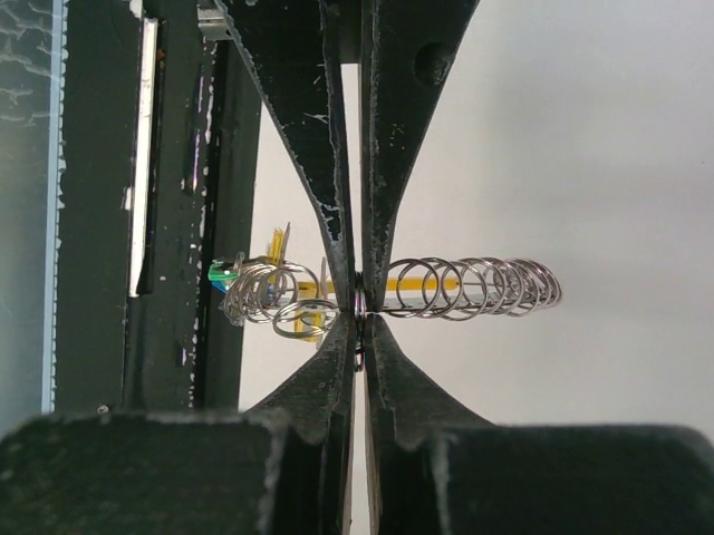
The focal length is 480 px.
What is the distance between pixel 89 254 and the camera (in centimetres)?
41.0

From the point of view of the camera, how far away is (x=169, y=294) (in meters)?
0.42

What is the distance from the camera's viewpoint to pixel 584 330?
455 mm

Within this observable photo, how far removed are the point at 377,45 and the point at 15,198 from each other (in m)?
0.42

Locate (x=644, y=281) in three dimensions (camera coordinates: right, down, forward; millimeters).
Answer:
(276, 13, 453)

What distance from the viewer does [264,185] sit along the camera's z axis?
0.42 m

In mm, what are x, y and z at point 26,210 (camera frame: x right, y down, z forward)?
(-276, -48, 402)

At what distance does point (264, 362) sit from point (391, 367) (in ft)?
1.16

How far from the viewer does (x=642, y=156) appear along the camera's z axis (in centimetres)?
43.8

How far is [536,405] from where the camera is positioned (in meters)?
0.46

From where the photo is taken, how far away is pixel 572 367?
1.504 ft

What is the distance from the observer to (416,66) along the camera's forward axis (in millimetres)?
98

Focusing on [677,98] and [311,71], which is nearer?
[311,71]

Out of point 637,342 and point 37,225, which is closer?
point 37,225

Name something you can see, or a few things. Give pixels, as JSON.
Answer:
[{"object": "yellow band", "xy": [413, 284]}]

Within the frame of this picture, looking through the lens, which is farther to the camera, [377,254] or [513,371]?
[513,371]

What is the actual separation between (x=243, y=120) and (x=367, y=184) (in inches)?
12.89

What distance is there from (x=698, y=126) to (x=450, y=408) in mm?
496
